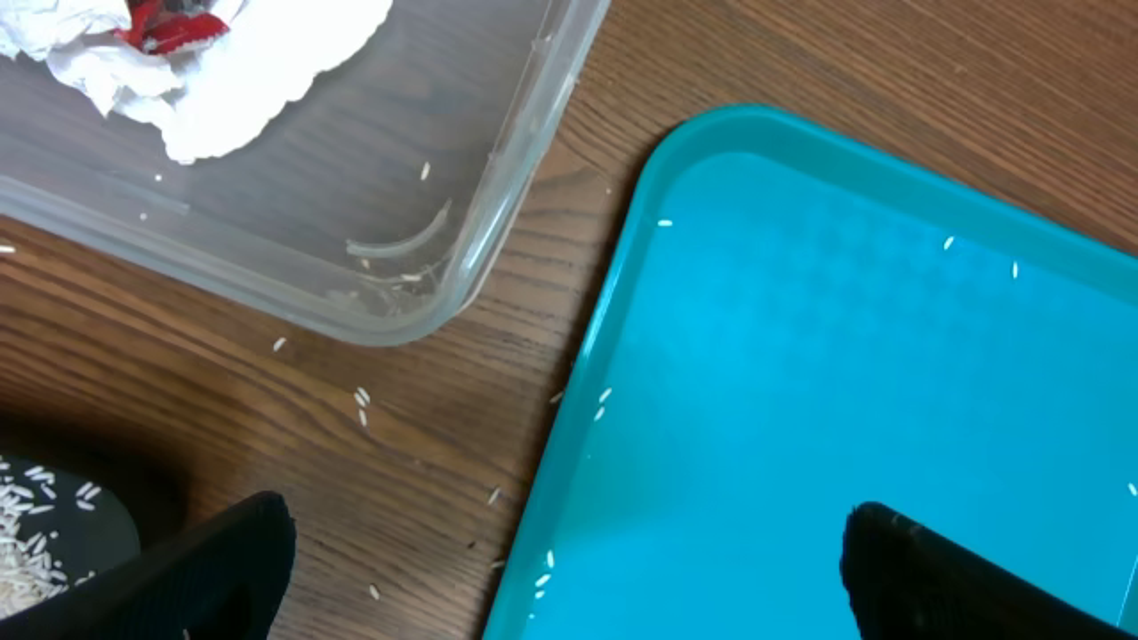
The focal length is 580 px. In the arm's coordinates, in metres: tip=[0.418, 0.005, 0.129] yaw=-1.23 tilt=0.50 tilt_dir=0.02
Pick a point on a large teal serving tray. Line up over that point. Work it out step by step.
Large teal serving tray: pixel (859, 345)
Going straight down, the gripper lands at: (510, 411)
Offset right in the picture ≈ 0.151 m
Offset up in the picture ≈ 0.027 m
Picture right, in the arm's axes = (cos(yaw), sin(yaw)) = (cos(-1.23), sin(-1.23)) = (0.334, -0.942)
Picture up, in the arm's axes = (-sin(yaw), cos(yaw)) = (0.942, 0.334)
Move = offset right · picture right + offset up · picture up = 0.151 · (0.334, -0.942) + 0.027 · (0.942, 0.334) = (0.076, -0.133) m
New position = tip + move = (0.418, 0.005) + (0.076, -0.133) = (0.494, -0.128) m
Length of the move = √(0.076² + (-0.133)²) = 0.153 m
Already lined up (within 0.02 m)? 0.153 ≥ 0.02, so no
